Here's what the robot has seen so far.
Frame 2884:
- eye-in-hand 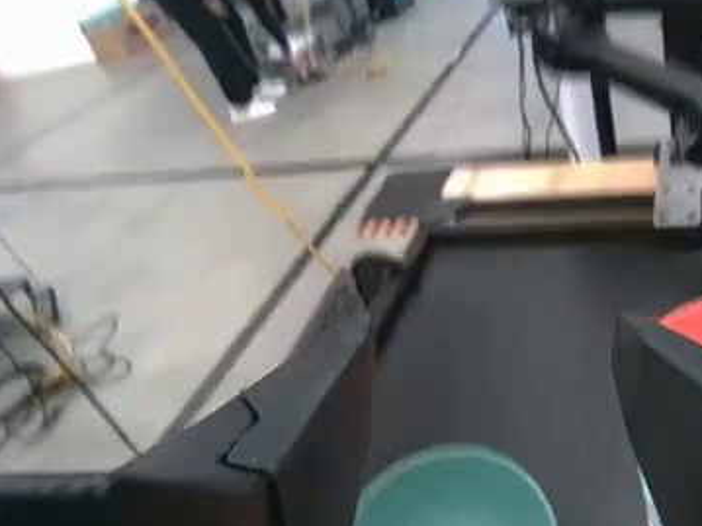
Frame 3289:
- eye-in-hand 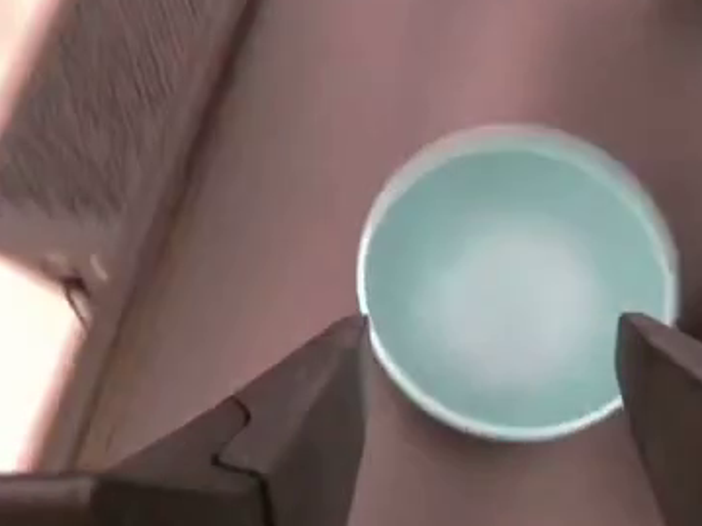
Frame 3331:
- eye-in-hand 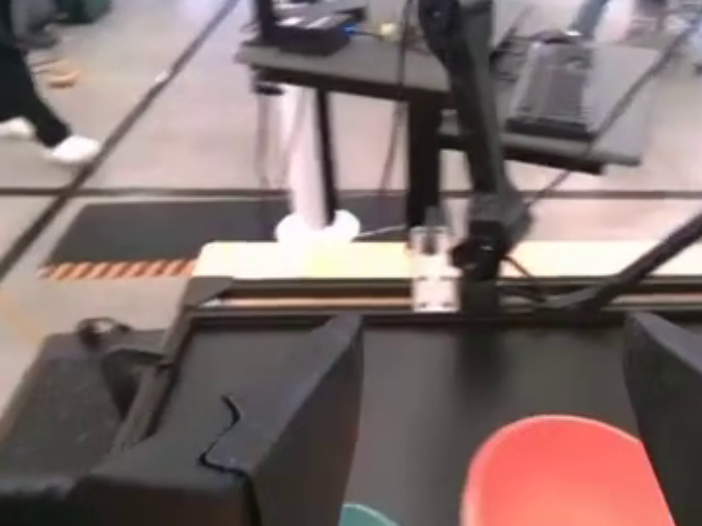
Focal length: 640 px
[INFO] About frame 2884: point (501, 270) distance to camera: 73 cm.
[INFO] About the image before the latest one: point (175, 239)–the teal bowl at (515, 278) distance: 20 cm.
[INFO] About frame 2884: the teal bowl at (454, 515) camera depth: 47 cm.
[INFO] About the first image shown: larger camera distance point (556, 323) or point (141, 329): Point (141, 329).
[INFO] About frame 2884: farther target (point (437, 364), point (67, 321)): Point (67, 321).
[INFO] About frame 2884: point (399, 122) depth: 345 cm.
